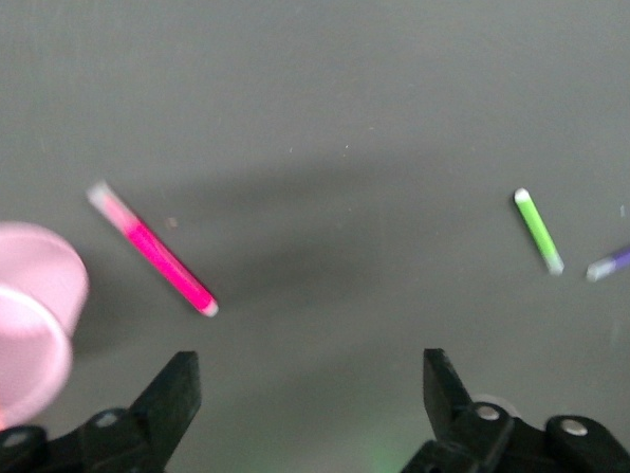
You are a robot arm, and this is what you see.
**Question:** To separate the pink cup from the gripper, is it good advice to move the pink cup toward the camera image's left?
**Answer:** yes

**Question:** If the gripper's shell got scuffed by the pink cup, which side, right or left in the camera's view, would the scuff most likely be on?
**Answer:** left

